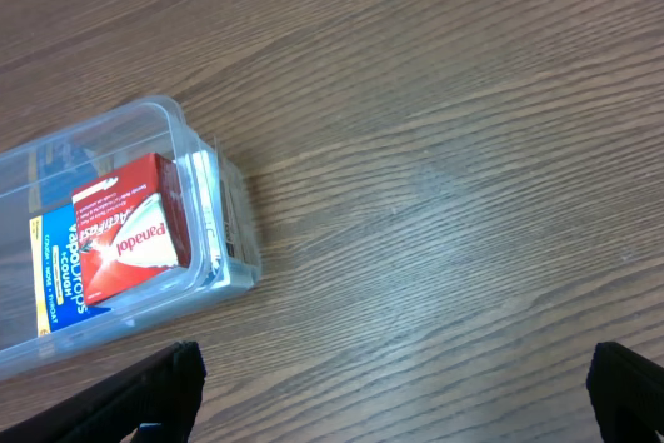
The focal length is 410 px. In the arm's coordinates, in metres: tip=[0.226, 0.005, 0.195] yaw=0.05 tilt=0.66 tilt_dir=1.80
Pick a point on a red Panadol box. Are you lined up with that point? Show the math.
Red Panadol box: pixel (128, 204)
Going straight down, the gripper lands at: (431, 324)
Offset right in the image ≈ -0.198 m
Offset up in the image ≈ 0.079 m
Image right, in the arm's axes = (cos(yaw), sin(yaw)) = (cos(0.05), sin(0.05)) = (0.999, 0.050)
Image up, in the arm's axes = (-sin(yaw), cos(yaw)) = (-0.050, 0.999)
Move = offset right × image right + offset up × image up = -0.198 × (0.999, 0.050) + 0.079 × (-0.050, 0.999) = (-0.202, 0.069) m
New position = tip + move = (0.226, 0.005) + (-0.202, 0.069) = (0.024, 0.074) m
Length of the move = √((-0.202)² + 0.069²) = 0.213 m
Lined up (within 0.02 m)? 0.213 ≥ 0.02, so no
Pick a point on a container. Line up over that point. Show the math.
Container: pixel (59, 162)
Going straight down, the gripper lands at: (431, 324)
Offset right in the image ≈ -0.257 m
Offset up in the image ≈ 0.111 m
Image right, in the arm's axes = (cos(yaw), sin(yaw)) = (cos(0.05), sin(0.05)) = (0.999, 0.050)
Image up, in the arm's axes = (-sin(yaw), cos(yaw)) = (-0.050, 0.999)
Move = offset right × image right + offset up × image up = -0.257 × (0.999, 0.050) + 0.111 × (-0.050, 0.999) = (-0.262, 0.098) m
New position = tip + move = (0.226, 0.005) + (-0.262, 0.098) = (-0.036, 0.103) m
Length of the move = √((-0.262)² + 0.098²) = 0.280 m
Lined up before the move (within 0.02 m)? 0.280 ≥ 0.02, so no
